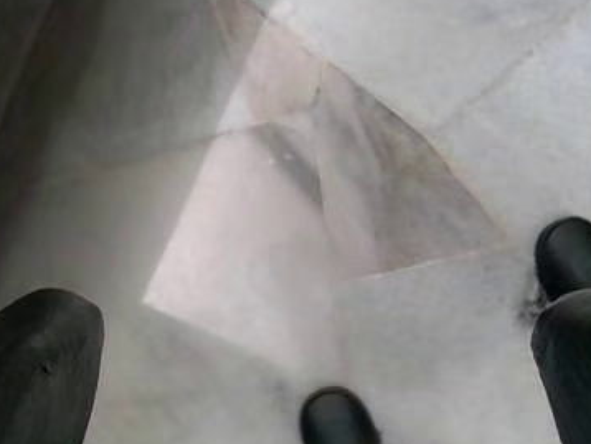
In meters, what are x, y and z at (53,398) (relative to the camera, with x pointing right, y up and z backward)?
(-0.029, -0.021, -0.079)

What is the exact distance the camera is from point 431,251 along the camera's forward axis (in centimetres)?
63.9

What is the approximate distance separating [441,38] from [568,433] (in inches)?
23.53

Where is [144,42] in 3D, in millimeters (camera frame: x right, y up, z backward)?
(-145, 171, -656)

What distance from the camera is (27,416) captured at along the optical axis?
7.1 cm

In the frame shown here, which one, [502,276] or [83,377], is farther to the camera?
[502,276]

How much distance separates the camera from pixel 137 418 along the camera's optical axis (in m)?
0.637

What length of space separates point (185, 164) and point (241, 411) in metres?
0.244

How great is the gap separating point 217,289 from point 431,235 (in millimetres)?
210

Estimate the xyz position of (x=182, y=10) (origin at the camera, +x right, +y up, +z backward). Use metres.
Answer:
(-0.108, 0.200, -0.656)

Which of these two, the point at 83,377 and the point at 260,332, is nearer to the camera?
the point at 83,377

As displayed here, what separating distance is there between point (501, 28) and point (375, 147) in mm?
158

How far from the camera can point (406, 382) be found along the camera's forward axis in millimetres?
635

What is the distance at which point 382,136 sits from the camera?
64.6 centimetres

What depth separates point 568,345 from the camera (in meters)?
0.091

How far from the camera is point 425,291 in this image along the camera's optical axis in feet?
2.093

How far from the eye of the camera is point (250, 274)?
2.109 feet

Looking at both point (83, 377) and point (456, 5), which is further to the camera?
point (456, 5)

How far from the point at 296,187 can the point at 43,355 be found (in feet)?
1.872

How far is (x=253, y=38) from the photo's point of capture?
65.4cm

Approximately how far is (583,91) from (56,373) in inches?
25.54
